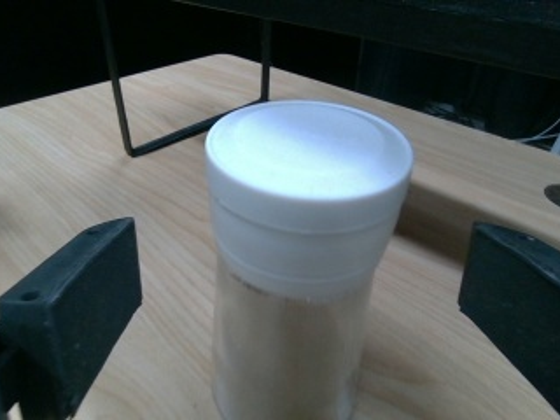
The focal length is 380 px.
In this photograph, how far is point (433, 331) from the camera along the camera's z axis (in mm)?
186

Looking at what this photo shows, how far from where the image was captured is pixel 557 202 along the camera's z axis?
28.0cm

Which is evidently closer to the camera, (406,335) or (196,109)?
(406,335)

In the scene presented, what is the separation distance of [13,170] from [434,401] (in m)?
0.308

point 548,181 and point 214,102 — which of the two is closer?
point 548,181

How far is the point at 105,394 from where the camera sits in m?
0.152

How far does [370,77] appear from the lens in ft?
5.350

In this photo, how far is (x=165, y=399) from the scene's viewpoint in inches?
6.00

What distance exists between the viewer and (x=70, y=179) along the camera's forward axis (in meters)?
0.270

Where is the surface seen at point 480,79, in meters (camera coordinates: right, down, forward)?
(0.810, -0.529, 1.564)

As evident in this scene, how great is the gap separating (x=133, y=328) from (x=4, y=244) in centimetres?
10.6

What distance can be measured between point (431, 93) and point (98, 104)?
1656 millimetres

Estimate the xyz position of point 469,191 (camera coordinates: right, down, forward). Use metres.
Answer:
(0.139, -0.014, 0.283)

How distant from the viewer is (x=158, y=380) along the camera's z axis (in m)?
0.159

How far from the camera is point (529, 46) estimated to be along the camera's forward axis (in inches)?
4.67

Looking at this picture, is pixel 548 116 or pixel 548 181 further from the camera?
pixel 548 116

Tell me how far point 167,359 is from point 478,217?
8.40 inches
